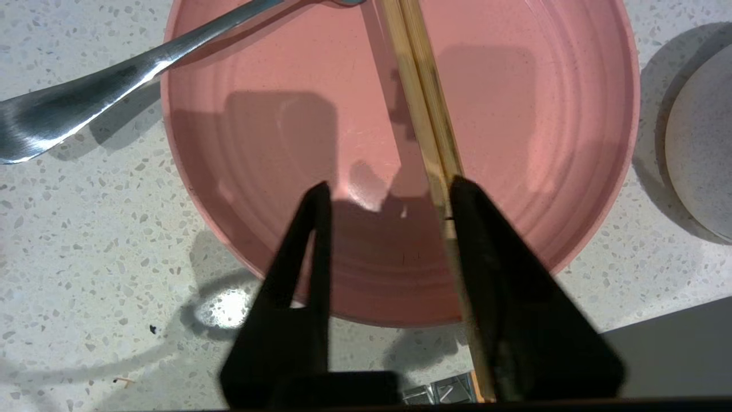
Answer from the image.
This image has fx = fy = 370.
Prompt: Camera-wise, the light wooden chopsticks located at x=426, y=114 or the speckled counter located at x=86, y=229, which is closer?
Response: the light wooden chopsticks

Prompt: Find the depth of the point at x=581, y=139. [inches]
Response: 6.6 in

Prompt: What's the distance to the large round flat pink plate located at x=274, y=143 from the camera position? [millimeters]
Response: 173 mm

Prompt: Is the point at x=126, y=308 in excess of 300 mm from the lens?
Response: no

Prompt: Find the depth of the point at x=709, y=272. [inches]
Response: 7.5 in

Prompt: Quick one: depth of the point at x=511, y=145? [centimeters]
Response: 17.7 cm

